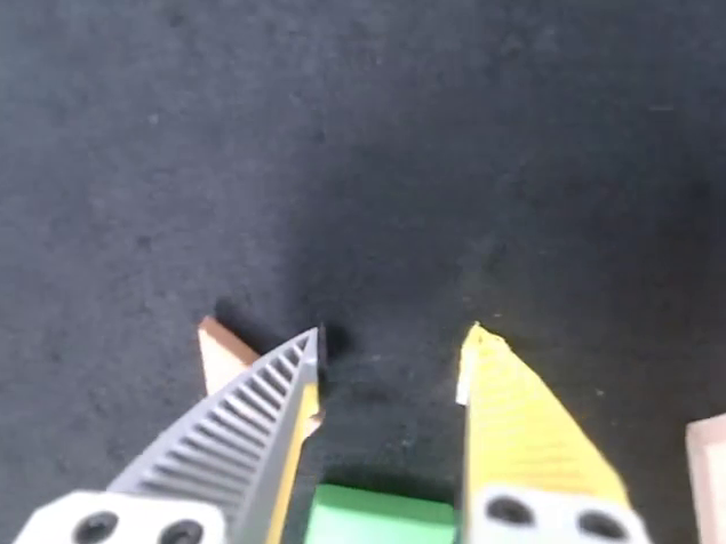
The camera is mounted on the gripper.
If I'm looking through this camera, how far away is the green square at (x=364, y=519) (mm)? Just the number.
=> 115
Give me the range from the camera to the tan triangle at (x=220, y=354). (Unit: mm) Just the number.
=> 105
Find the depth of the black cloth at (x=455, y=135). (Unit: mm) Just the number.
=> 92
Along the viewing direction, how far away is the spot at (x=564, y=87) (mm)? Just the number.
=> 90
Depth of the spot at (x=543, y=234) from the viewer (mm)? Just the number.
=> 99
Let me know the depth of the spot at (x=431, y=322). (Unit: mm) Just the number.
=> 106
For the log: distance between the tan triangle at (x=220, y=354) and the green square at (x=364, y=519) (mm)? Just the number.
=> 49
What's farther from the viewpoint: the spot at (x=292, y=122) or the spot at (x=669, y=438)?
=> spot at (x=669, y=438)
